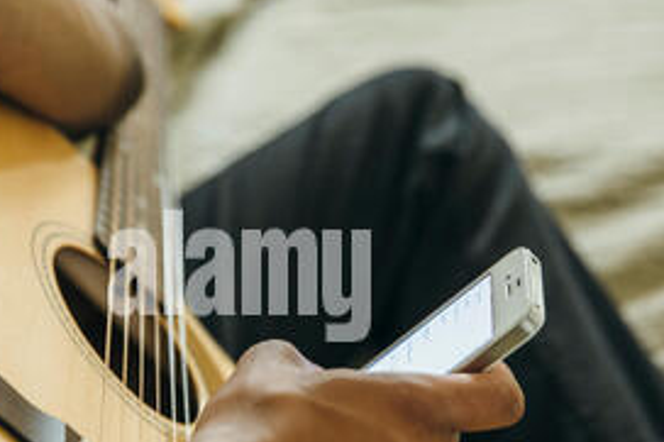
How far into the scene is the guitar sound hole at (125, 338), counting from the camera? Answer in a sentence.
That's 0.687 m.

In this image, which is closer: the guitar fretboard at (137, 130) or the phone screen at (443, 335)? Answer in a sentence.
It's the phone screen.

